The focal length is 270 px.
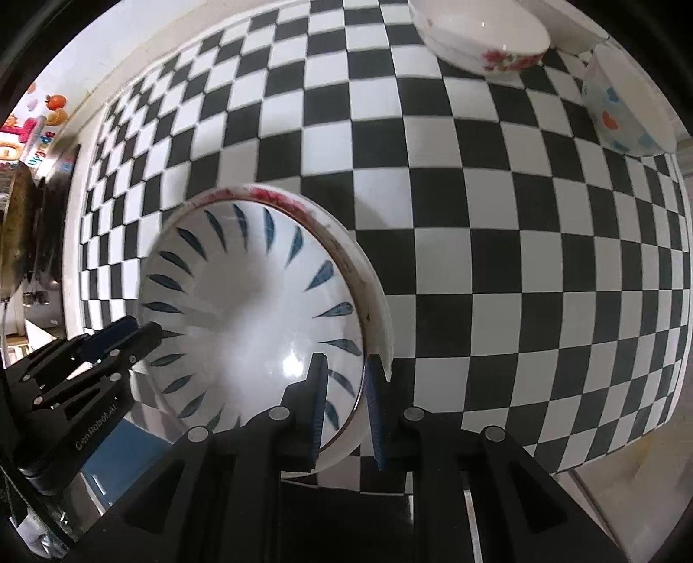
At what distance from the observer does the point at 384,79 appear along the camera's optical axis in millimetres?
149

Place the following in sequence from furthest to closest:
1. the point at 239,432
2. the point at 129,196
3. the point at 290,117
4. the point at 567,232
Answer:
the point at 129,196 → the point at 290,117 → the point at 567,232 → the point at 239,432

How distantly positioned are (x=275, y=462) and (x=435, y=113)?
0.20 metres

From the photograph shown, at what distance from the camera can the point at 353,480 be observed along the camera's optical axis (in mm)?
173

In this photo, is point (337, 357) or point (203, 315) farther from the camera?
point (203, 315)

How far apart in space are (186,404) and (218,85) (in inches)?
11.02

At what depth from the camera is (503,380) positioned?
151 millimetres

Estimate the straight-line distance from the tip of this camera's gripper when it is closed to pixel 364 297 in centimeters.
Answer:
3.4

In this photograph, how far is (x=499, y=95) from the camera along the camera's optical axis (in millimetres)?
135

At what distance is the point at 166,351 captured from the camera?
6.93 inches

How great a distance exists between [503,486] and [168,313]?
22.5 centimetres

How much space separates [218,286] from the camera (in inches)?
6.75

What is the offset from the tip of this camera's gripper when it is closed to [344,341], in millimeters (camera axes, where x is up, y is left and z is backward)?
(9, 4, -17)

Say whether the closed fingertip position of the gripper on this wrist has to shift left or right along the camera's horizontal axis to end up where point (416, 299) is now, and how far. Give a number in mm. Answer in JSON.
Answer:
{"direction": "right", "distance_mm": 39}

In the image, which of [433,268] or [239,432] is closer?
[239,432]

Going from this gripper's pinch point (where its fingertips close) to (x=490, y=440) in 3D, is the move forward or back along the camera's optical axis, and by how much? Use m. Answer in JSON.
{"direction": "back", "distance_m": 0.067}

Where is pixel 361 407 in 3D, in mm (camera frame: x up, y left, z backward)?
(-64, -7, -138)

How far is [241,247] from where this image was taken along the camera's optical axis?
0.16m

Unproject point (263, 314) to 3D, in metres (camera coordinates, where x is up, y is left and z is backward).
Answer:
(-0.015, 0.054, -0.166)

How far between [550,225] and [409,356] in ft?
0.42

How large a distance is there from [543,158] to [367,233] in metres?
0.14

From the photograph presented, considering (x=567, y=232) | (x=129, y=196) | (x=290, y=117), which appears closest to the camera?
(x=567, y=232)

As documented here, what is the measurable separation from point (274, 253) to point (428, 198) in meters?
0.10

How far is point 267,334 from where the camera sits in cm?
16.6

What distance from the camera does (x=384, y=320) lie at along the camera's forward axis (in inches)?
5.29

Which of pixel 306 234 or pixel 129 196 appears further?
pixel 129 196

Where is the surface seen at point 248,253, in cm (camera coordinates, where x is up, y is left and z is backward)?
(2.4, 6.5, -16.4)
